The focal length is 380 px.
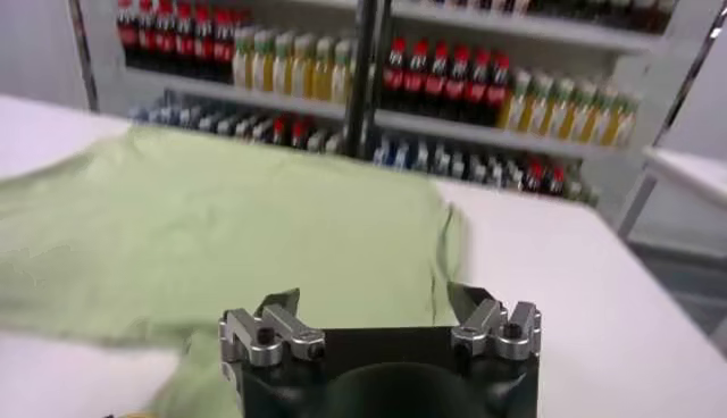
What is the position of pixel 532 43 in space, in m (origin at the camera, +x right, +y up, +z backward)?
(0.539, 0.556, -1.227)

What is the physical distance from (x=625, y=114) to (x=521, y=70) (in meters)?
0.36

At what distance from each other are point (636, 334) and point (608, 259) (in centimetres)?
11.1

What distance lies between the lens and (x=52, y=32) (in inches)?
82.18

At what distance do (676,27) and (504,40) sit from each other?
0.52 meters

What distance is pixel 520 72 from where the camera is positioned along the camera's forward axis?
1.24m

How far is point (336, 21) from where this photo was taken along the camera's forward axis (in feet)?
4.21

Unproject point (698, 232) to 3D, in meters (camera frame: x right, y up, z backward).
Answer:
(1.884, -0.107, -2.130)

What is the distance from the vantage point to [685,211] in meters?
2.10

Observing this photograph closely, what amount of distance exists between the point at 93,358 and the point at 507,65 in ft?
4.35

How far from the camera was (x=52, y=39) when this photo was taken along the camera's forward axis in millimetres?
2112

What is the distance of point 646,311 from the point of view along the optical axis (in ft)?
1.14

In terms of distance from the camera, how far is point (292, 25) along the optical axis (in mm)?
1319

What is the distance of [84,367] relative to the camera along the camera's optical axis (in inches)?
9.27

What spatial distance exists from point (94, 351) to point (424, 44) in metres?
1.25

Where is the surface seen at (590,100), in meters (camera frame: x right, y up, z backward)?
(0.721, 0.366, -1.212)

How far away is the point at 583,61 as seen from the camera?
121.5cm
